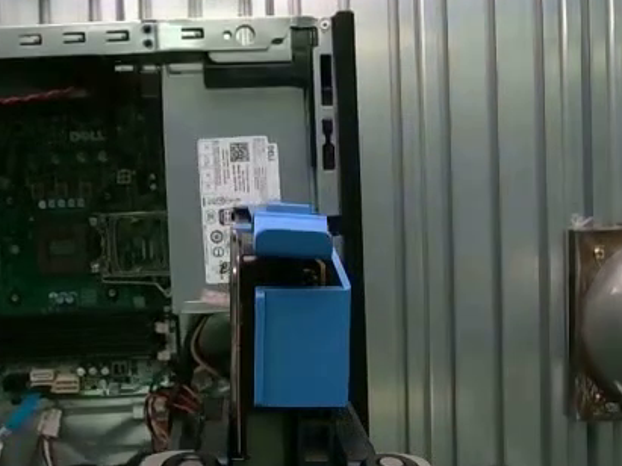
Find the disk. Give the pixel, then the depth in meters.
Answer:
(297,327), 0.128 meters

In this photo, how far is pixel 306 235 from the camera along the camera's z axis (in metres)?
0.131

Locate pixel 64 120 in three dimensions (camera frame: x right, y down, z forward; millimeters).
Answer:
(-187, -85, 431)

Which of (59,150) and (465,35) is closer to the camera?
(59,150)

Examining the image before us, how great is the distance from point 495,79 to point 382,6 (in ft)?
0.362

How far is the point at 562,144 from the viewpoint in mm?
512

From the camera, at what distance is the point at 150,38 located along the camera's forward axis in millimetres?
289

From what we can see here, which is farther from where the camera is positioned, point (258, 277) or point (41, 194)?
point (41, 194)

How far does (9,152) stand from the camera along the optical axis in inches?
16.83

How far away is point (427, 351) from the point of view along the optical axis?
514mm

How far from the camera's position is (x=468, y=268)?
0.510 meters

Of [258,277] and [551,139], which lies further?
[551,139]

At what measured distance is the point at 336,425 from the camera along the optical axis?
136 mm

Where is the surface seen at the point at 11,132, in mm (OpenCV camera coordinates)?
(-227, -76, 426)

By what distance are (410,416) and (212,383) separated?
172 millimetres

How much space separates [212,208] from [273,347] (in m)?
0.198

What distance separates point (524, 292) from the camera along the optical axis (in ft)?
1.702

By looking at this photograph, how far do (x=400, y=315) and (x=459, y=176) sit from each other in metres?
0.123
